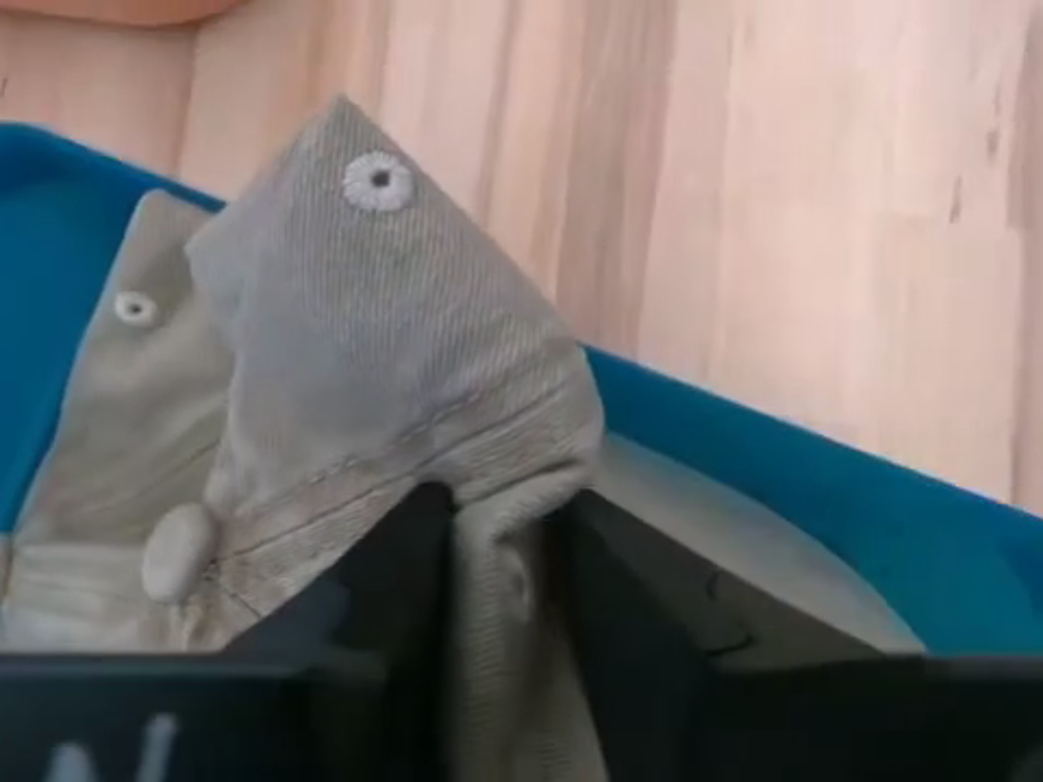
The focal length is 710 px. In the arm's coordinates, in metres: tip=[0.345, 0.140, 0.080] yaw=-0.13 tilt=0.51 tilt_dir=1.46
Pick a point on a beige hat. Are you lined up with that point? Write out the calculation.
Beige hat: at (370, 326)
Spot straight below the gripper: (505, 520)
Gap right in the picture ≈ -0.020 m
Gap up in the picture ≈ 0.028 m
Picture right, in the arm's axes = (cos(yaw), sin(yaw)) = (cos(-0.13), sin(-0.13)) = (0.992, -0.130)
Picture up, in the arm's axes = (-sin(yaw), cos(yaw)) = (0.130, 0.992)
Move = gap right · picture right + gap up · picture up = -0.020 · (0.992, -0.130) + 0.028 · (0.130, 0.992) = (-0.016, 0.030) m
Target = tip + move = (0.345, 0.140) + (-0.016, 0.030) = (0.329, 0.170) m
Length of the move = √((-0.016)² + 0.030²) = 0.034 m
Lined up (within 0.02 m)? 0.034 ≥ 0.02, so no
